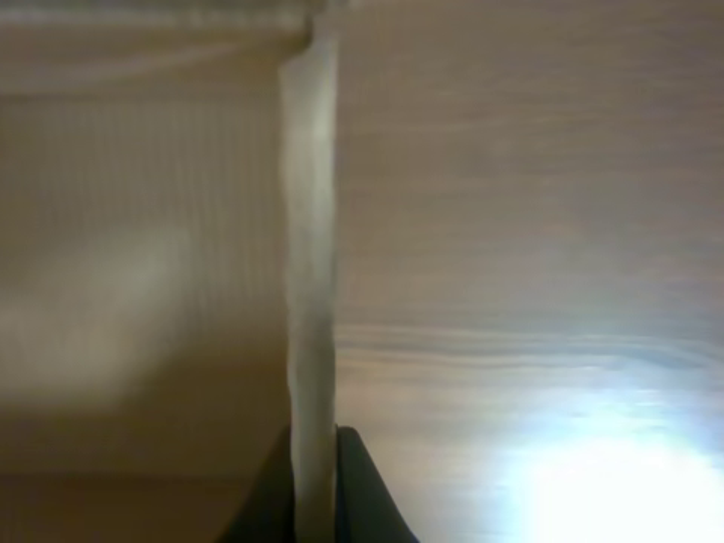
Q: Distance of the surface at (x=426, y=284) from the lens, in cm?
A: 37.7 cm
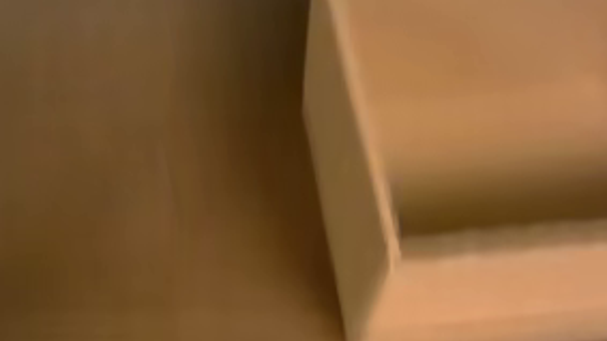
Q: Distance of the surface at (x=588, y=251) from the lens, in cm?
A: 21.6 cm
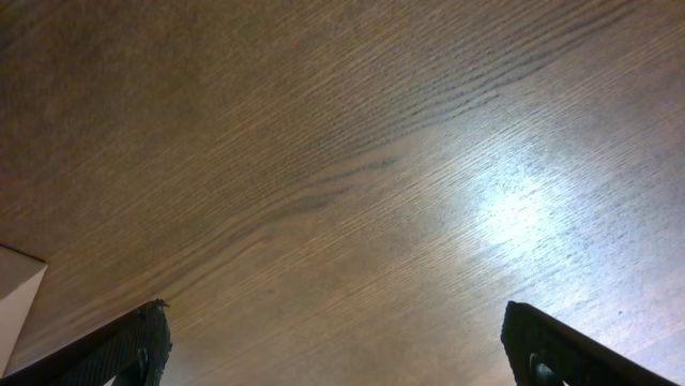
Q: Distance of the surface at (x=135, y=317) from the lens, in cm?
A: 8.0 cm
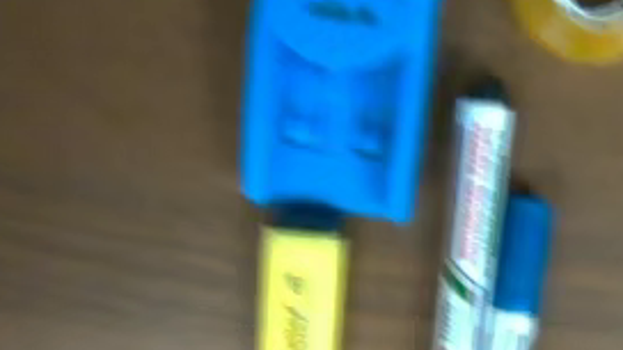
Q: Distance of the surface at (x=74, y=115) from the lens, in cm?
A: 28.0 cm
